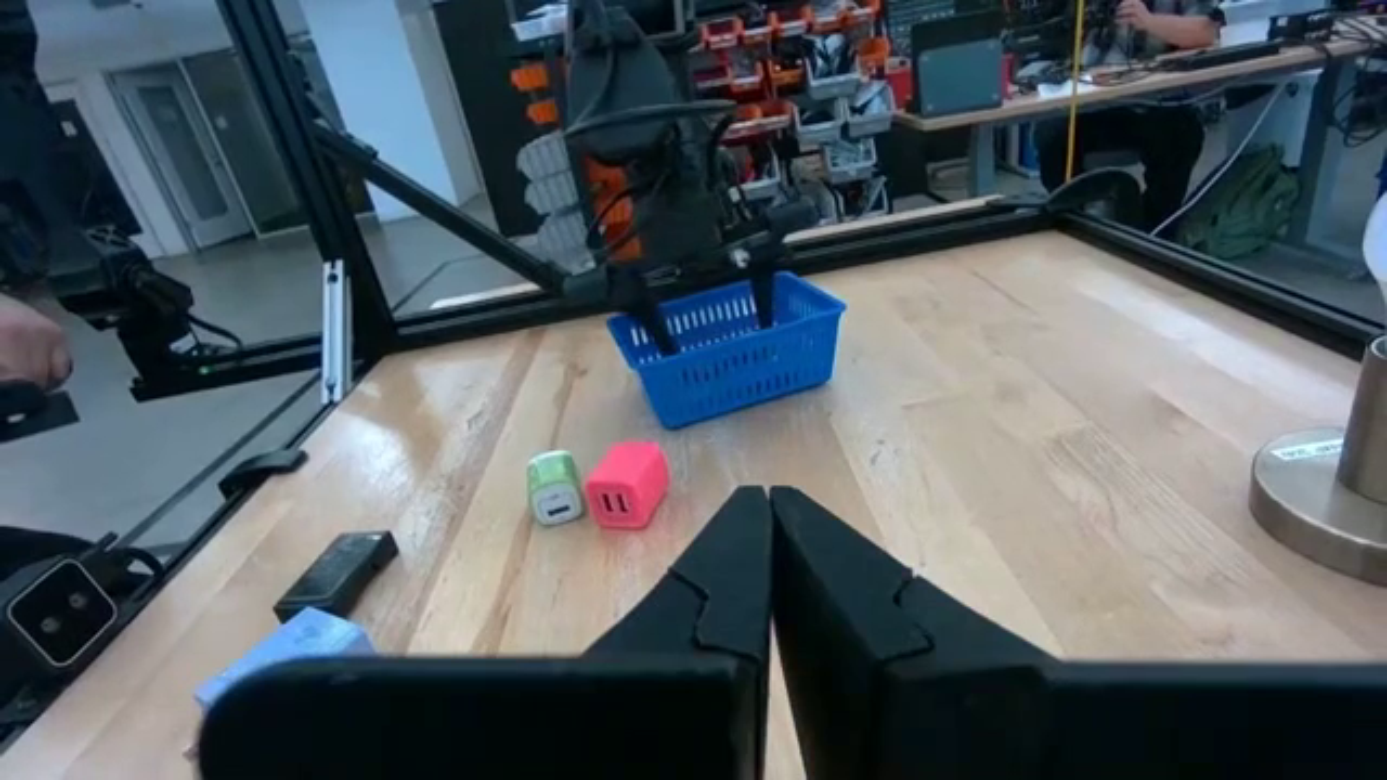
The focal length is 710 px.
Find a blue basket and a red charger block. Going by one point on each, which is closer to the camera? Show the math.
Blue basket: at (740, 367), depth ≈ 47.0 cm
Red charger block: at (629, 479), depth ≈ 37.7 cm
Comparison: 37.7 < 47.0
Closer to the camera: red charger block
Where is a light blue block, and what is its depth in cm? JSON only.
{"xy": [315, 635], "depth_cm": 31.2}
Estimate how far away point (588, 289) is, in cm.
48.5
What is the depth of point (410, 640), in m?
0.341
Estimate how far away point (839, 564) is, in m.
0.076
